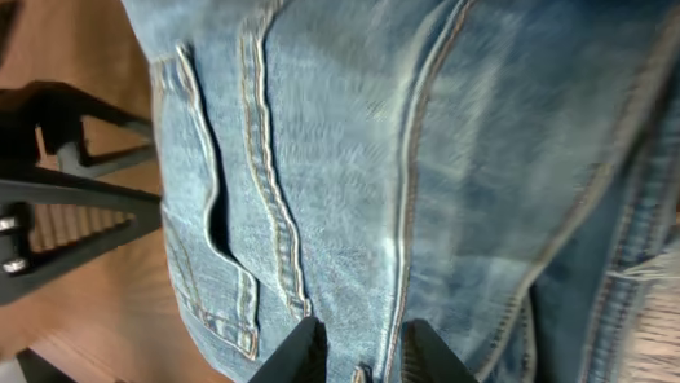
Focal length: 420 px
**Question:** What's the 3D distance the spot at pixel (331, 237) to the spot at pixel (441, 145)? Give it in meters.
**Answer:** Around 0.067 meters.

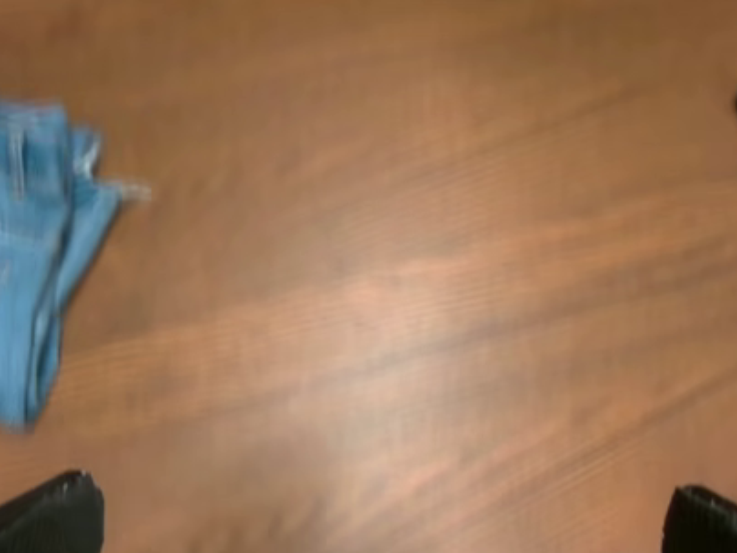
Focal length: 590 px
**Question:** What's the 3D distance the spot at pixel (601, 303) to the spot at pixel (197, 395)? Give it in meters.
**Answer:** Around 0.344 meters.

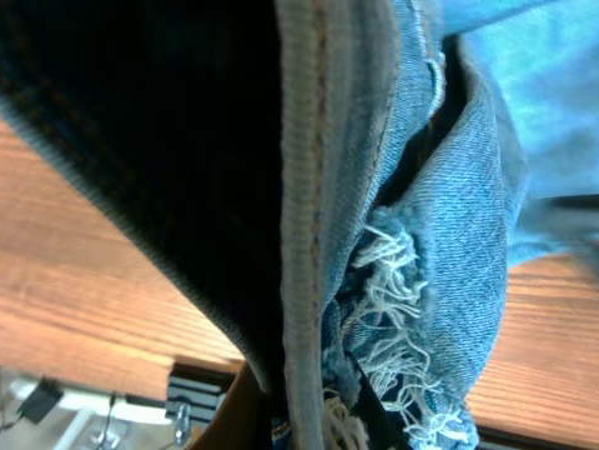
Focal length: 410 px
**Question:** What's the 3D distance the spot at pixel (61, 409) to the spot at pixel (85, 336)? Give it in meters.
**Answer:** Around 1.525 meters.

